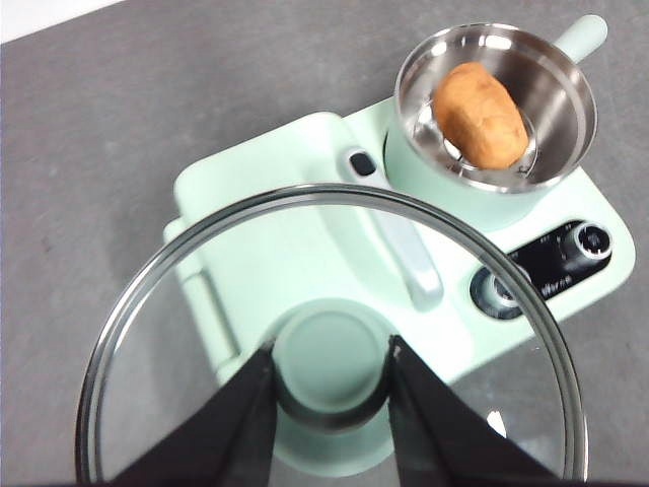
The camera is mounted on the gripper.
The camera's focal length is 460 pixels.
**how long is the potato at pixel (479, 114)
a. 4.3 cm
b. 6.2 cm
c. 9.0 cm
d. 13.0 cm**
c

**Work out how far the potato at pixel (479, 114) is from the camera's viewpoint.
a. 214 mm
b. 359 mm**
b

